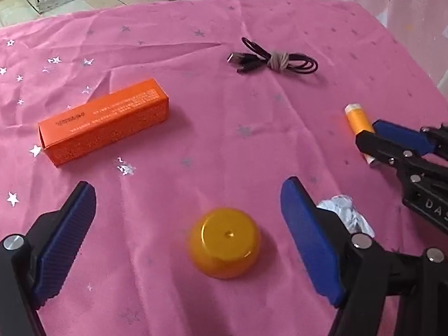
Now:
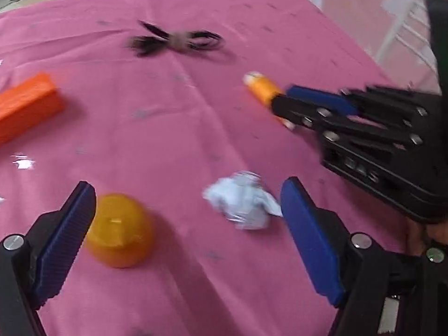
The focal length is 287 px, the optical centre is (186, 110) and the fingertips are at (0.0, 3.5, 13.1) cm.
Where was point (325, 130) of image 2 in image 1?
[411, 173]
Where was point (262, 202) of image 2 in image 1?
[360, 225]
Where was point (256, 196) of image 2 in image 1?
[355, 219]
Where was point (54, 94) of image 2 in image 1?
[164, 102]
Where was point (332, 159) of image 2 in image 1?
[413, 199]
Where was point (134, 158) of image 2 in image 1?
[239, 173]
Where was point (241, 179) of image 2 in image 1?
[340, 202]
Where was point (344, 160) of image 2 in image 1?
[424, 201]
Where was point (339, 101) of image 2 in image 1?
[419, 139]
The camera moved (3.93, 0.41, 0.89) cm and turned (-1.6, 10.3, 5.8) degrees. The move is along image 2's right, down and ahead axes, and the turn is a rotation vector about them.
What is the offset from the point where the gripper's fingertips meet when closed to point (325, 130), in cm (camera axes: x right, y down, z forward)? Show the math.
Match in image 1: (411, 173)
Lens distortion: too large to triangulate
Estimated depth ≈ 15.4 cm
Right of the camera ≈ 8.2 cm
Down from the camera ≈ 1.2 cm
From the fingertips = (right, down, depth) - fingertips = (8.2, 1.2, 15.4) - (0.0, 3.5, 13.1) = (8.2, -2.3, 2.3) cm
Would closing now pinch that exact spot? no
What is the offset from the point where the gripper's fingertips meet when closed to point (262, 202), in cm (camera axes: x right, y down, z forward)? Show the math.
Match in image 1: (360, 225)
Lens distortion: too large to triangulate
Estimated depth ≈ 14.3 cm
Right of the camera ≈ 4.0 cm
Down from the camera ≈ 4.9 cm
From the fingertips = (right, down, depth) - fingertips = (4.0, 4.9, 14.3) - (0.0, 3.5, 13.1) = (4.0, 1.4, 1.2) cm
Would closing now pinch that exact spot? maybe
